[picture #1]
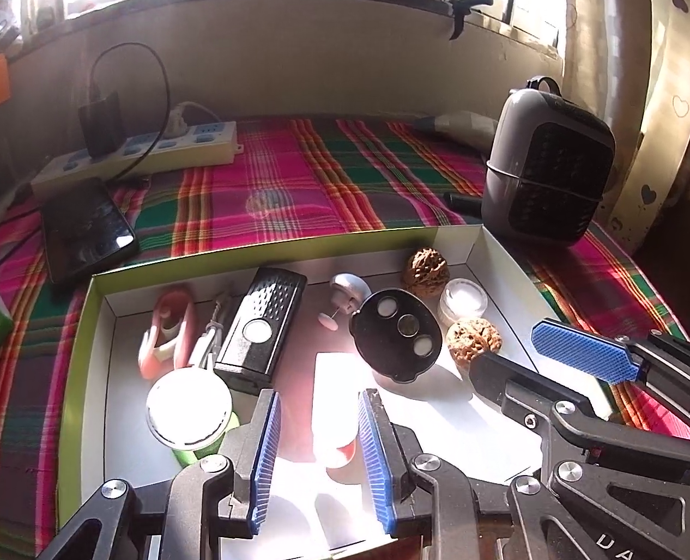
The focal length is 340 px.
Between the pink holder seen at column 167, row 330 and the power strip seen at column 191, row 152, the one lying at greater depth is the power strip.
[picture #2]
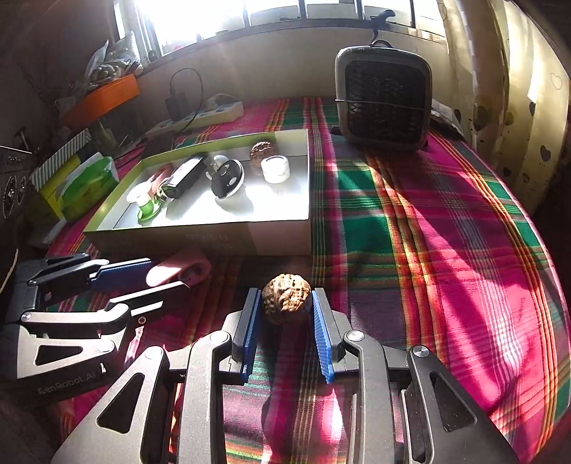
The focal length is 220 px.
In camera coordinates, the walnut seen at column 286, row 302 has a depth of 10.6 centimetres.
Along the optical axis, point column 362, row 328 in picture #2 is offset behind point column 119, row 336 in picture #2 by 4.5 centimetres.
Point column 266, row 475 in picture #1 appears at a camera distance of 7.8 centimetres.
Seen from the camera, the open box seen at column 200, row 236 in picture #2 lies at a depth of 14.6 centimetres.
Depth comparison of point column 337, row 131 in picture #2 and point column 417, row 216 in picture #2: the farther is point column 337, row 131 in picture #2.
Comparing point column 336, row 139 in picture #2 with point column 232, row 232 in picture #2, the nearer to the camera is point column 232, row 232 in picture #2.
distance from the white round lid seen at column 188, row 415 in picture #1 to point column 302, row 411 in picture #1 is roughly 5.5 centimetres
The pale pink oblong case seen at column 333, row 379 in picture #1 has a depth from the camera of 13.4 centimetres.
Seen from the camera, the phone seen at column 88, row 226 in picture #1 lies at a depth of 21.4 centimetres.
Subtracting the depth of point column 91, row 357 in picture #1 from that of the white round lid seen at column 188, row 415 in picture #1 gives -2.1 centimetres.
